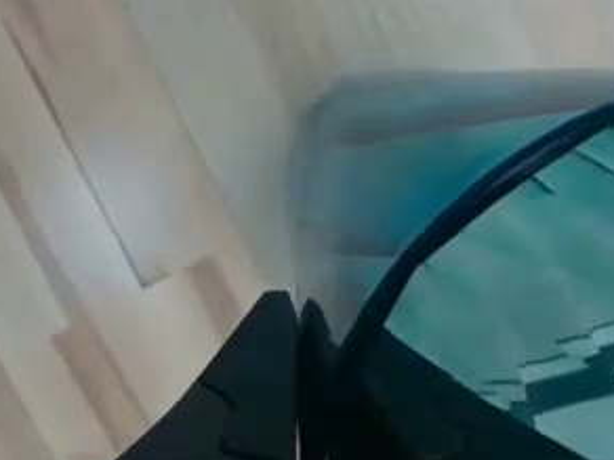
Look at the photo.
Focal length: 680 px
Q: Kindly provide the distance between the point at column 5, row 97 and the point at column 78, row 248. Measure in cm.
A: 9.2 cm
Q: Need depth of the point at column 160, row 127 from the camera. Measure in cm.
A: 37.3 cm
Q: How far would I have to move to get from the point at column 131, row 135 to the point at column 78, row 288 in a straight line? Measure in cm.
A: 9.1 cm
